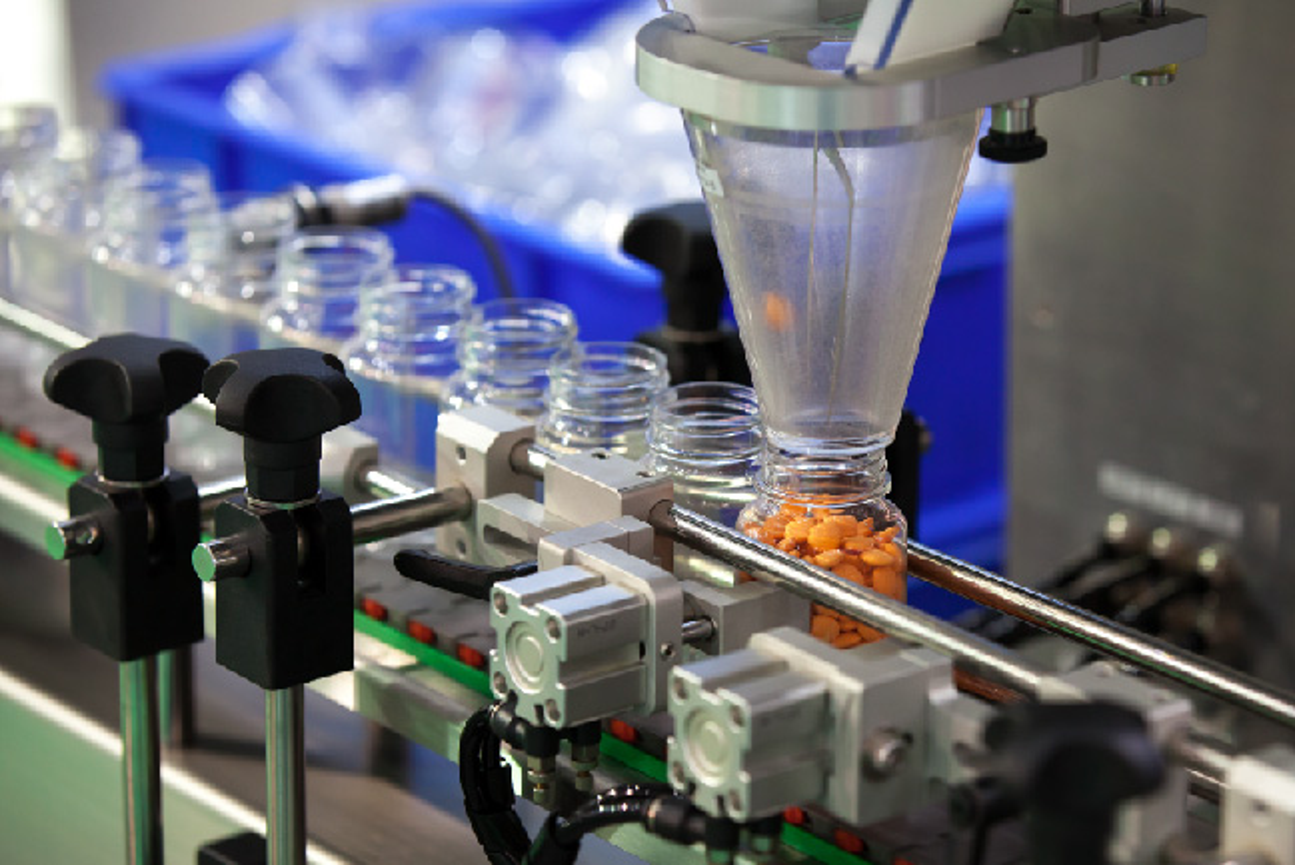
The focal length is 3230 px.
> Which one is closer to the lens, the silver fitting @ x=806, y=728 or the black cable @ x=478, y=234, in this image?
silver fitting
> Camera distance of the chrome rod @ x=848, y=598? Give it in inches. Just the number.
42.3
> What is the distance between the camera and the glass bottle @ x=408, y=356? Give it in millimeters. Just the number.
1454
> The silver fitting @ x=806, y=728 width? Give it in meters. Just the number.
0.055
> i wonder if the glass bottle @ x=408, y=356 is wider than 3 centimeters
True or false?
true
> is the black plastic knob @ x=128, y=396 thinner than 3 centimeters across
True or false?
false
